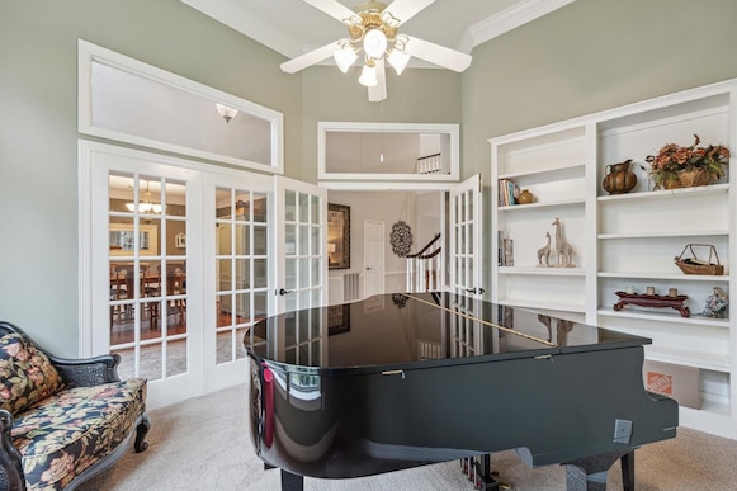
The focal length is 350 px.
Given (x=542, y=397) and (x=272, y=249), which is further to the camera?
(x=272, y=249)

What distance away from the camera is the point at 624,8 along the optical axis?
9.27 ft

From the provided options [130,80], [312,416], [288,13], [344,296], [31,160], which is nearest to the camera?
[312,416]

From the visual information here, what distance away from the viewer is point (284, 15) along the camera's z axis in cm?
347

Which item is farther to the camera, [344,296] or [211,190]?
[344,296]

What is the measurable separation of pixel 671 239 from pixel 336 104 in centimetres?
338

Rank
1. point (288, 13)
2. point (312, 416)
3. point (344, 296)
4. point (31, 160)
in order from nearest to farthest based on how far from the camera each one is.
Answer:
point (312, 416), point (31, 160), point (288, 13), point (344, 296)

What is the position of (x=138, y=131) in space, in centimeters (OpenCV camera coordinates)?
(-184, -91, 286)

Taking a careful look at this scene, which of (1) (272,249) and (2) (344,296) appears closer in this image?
(1) (272,249)

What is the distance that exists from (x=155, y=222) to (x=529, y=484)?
3.19 m

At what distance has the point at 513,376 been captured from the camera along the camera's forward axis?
4.23 feet

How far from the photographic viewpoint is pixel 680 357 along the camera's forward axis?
251 centimetres

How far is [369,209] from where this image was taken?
7.37 meters

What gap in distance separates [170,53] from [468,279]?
3.43 meters

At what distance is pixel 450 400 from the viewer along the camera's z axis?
1.26 m

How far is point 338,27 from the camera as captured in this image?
144 inches

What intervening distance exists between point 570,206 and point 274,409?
308 centimetres

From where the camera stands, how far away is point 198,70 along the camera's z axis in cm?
320

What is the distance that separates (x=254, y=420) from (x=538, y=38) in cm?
383

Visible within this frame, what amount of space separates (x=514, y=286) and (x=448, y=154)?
1708mm

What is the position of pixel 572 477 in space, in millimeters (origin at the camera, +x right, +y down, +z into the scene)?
(796, 907, 1347)

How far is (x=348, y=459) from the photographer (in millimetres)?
1208

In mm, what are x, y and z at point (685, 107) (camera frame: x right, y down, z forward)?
(2315, -1005, 2590)
